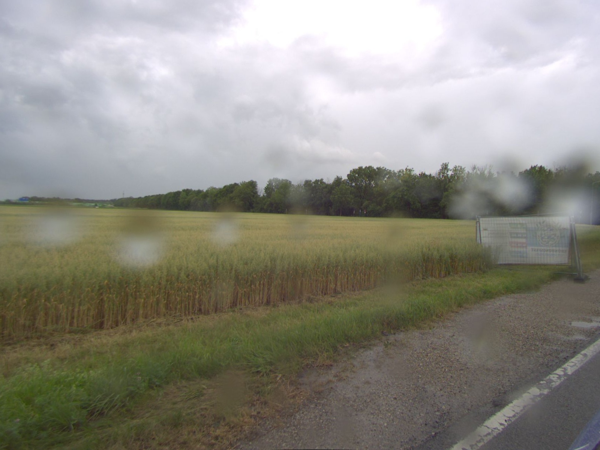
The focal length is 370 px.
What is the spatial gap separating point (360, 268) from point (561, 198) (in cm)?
7819

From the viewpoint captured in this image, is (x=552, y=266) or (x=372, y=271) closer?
(x=372, y=271)

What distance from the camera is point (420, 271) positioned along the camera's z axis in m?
10.8

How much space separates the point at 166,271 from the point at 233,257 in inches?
55.5

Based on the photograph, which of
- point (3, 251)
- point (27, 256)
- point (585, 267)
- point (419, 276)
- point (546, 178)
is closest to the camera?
point (27, 256)

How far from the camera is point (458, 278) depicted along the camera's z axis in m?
10.8

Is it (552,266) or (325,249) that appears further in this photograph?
(552,266)

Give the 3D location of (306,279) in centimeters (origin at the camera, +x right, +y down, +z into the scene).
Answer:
(16, 115, 820)

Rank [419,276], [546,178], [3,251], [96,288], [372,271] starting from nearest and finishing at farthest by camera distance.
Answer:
[96,288] → [3,251] → [372,271] → [419,276] → [546,178]

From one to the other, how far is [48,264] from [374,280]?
694 cm

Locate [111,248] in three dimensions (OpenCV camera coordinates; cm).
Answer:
(-398, 49, 806)

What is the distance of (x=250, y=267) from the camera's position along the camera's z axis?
24.6 feet

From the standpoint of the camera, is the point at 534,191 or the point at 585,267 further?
the point at 534,191

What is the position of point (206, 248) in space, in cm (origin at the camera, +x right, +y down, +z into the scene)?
(-213, 52, 857)

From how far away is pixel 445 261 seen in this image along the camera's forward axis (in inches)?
449

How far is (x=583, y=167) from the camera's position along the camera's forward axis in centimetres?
6969

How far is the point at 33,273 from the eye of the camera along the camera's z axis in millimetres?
5792

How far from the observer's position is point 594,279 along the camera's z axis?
10888mm

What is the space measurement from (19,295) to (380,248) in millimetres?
7797

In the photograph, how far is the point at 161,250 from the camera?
8.54 meters

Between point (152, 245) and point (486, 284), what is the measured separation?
25.5ft

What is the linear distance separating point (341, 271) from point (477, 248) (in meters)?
6.13

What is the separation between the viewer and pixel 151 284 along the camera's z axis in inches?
243
